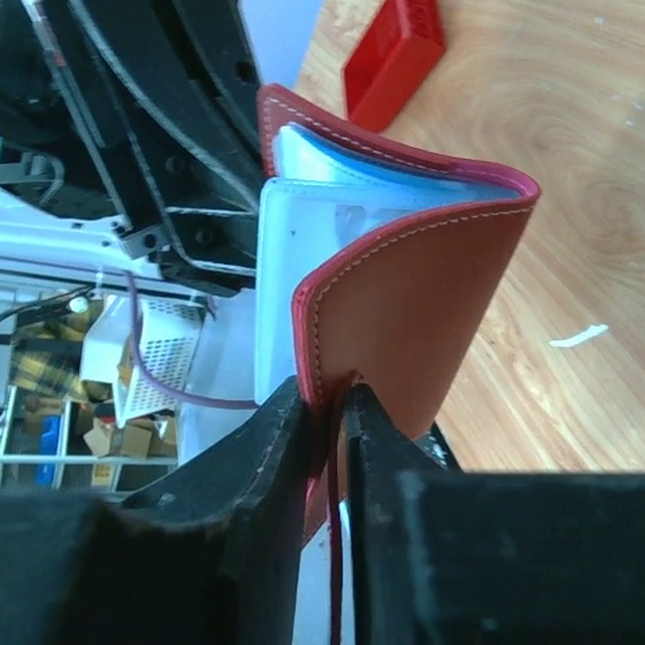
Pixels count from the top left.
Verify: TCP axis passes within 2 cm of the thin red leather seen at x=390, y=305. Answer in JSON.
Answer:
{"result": false}
